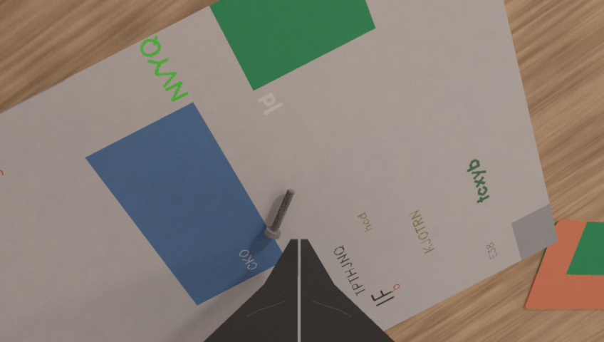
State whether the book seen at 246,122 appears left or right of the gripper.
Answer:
left
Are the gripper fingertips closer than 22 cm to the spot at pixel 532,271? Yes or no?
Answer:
Yes.
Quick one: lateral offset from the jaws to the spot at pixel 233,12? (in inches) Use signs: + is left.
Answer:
+0.8
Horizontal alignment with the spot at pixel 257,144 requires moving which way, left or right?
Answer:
left
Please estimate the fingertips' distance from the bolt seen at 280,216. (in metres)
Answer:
0.015
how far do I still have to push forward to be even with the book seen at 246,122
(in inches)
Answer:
0.5
